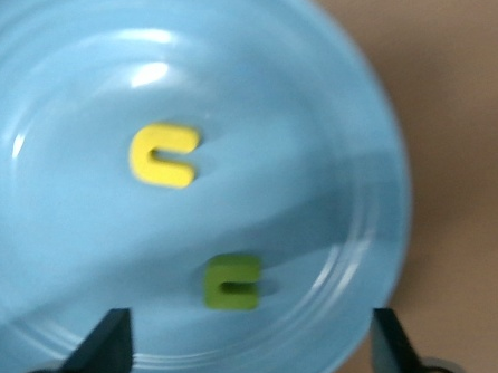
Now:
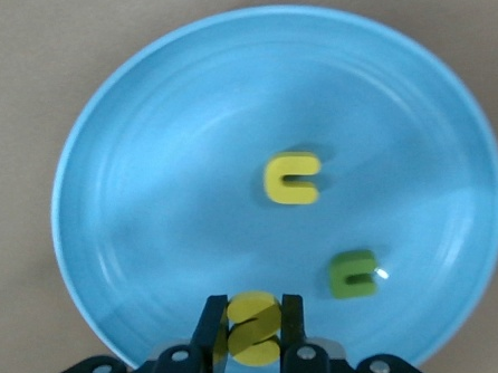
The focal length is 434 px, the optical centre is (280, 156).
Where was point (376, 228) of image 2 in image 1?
[264, 228]
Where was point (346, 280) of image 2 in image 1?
[223, 288]
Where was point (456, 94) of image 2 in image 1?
[354, 69]
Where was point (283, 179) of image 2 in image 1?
[152, 154]
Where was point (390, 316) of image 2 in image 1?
[275, 337]
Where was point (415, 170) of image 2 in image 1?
[312, 162]
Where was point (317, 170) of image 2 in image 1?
[194, 146]
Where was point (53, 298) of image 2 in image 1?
out of view
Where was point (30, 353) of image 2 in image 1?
out of view
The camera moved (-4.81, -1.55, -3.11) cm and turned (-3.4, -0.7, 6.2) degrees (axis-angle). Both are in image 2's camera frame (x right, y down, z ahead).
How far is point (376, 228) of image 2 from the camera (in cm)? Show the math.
Match in image 1: (264, 228)
Lens distortion: small
Without the rotation = (264, 228) rotated by (3.4, 0.7, -6.2) degrees = (276, 203)
Disparity in x = 276 − 376 = -100 px
Pixels from centre = 276 − 280 = -4 px
Depth = (focal length × move right − pixels from centre × move ahead) / disparity = (434 × (-4.81) − (-4) × (-3.11)) / (-100) = (-2087.54 − 12.44) / (-100) = -2099.98 / (-100) = 21.0 cm
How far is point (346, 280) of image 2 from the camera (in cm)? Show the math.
Match in image 1: (223, 288)
Lens distortion: small
Without the rotation = (223, 288) rotated by (3.4, 0.7, -6.2) degrees = (242, 265)
Disparity in x = 242 − 346 = -104 px
Pixels from centre = 242 − 280 = -38 px
Depth = (focal length × move right − pixels from centre × move ahead) / disparity = (434 × (-4.81) − (-38) × (-3.11)) / (-104) = (-2087.54 − 118.18) / (-104) = -2205.72 / (-104) = 21.2 cm
